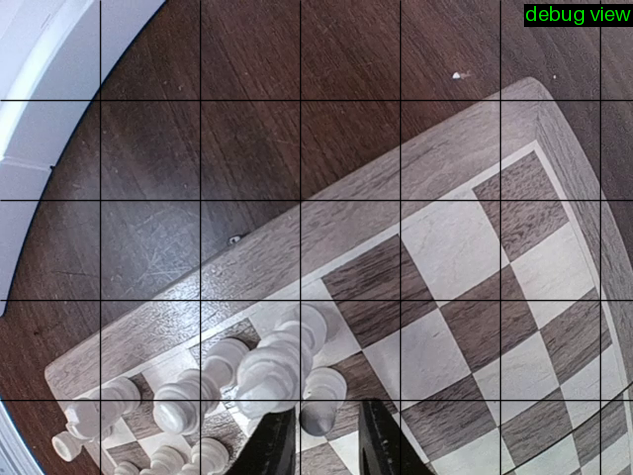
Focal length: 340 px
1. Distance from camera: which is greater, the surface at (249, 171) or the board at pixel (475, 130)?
The surface at (249, 171).
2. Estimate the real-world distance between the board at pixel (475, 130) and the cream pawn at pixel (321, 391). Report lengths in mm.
103 millimetres.
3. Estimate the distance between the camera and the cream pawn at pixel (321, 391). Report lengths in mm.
99 millimetres.
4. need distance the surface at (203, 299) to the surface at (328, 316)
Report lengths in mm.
48 millimetres.
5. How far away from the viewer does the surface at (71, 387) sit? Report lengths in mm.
132 millimetres.
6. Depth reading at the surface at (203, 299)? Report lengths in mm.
120 millimetres.
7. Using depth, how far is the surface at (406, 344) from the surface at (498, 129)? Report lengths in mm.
84 millimetres.
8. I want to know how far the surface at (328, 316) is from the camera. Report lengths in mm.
114 millimetres.
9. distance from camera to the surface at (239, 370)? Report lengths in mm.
72 millimetres.
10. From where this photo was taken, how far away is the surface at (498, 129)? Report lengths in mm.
106 millimetres.
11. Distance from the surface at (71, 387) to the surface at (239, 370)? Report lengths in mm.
139 millimetres.
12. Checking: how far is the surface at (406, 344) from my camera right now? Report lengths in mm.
111 millimetres.
